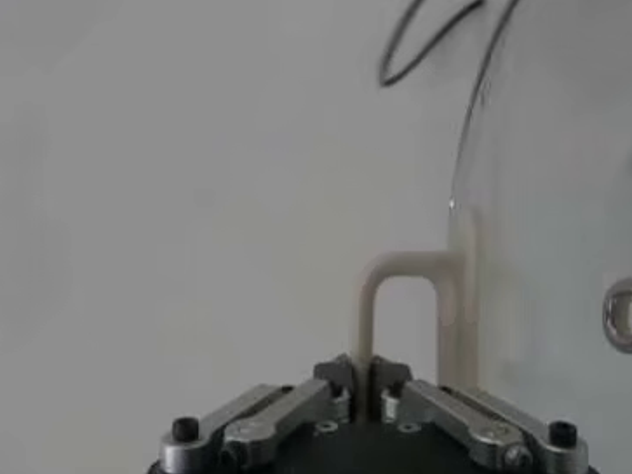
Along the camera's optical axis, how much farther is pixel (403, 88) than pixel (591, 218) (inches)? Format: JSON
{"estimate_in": 9.0}
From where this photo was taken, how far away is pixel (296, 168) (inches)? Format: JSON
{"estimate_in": 23.0}
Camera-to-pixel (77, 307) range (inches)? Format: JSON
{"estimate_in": 23.3}
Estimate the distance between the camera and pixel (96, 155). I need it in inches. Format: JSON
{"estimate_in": 23.3}
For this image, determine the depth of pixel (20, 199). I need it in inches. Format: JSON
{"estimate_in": 23.5}
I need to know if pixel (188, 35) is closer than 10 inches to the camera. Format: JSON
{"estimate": false}
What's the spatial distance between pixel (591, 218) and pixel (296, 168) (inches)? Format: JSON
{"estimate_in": 12.0}
